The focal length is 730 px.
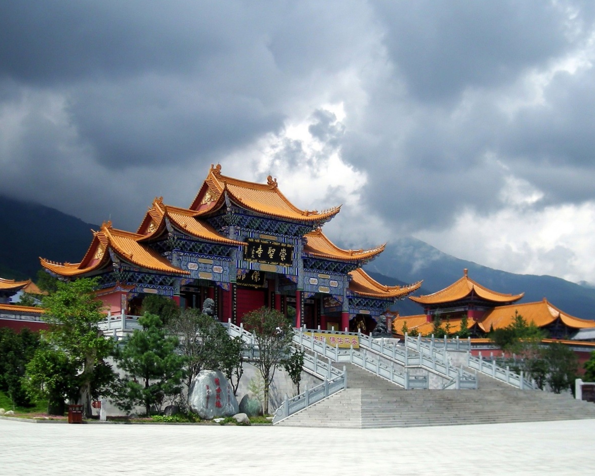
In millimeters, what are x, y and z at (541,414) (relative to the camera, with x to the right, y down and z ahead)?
(9405, 6815, 27941)

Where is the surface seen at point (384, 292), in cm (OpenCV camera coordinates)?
(552, 344, 4626)

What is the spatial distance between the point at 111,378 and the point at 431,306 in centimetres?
3762

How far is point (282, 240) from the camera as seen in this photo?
41328 mm

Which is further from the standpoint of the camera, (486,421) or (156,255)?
(156,255)

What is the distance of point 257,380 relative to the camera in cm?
2870

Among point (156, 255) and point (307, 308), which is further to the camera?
point (307, 308)

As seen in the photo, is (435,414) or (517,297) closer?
(435,414)

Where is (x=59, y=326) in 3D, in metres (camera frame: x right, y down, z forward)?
(-7.90, 2.92, 24.21)

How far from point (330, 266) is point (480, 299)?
54.6 ft

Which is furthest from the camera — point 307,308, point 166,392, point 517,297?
point 517,297

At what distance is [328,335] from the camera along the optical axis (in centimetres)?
3713

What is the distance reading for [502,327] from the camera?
50.2 metres

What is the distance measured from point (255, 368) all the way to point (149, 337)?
18.0ft

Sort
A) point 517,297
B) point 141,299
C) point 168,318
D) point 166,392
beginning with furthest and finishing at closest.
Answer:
point 517,297 > point 141,299 > point 168,318 > point 166,392

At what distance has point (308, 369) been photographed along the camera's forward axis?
29.0 m

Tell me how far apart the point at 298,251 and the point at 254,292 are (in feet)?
11.2

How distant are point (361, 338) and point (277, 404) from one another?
372 inches

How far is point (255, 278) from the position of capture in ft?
136

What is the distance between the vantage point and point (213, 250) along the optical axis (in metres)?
38.4

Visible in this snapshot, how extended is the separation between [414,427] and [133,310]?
17576 mm

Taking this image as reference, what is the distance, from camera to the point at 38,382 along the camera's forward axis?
76.1ft

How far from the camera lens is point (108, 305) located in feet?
116
